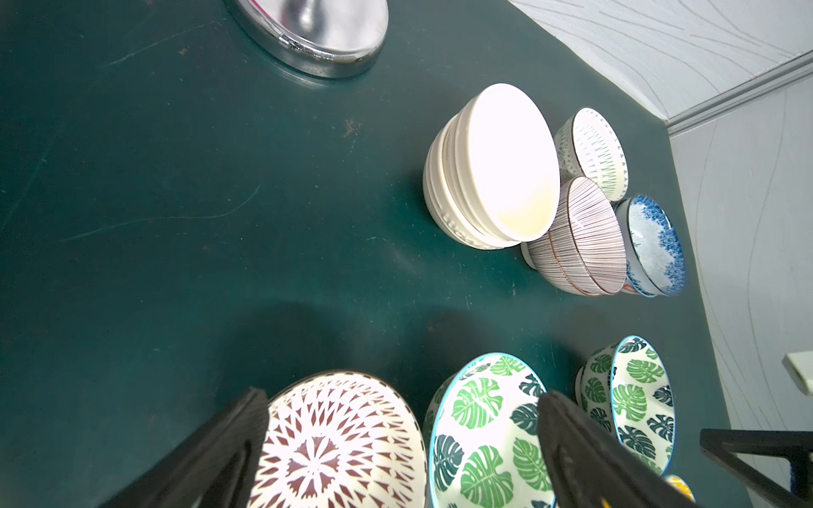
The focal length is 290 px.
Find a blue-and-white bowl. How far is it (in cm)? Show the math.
Pixel: (656, 267)
Edges: (647, 196), (654, 295)
Apparent size = √((654 − 647)² + (295 − 196)²) = 99 px
Real size ≈ 11.7 cm
Depth = focal length × real size / apparent size = 290 × 11.7 / 99 = 34.3 cm
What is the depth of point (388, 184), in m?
0.26
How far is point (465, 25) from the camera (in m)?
0.35
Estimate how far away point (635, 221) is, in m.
0.36
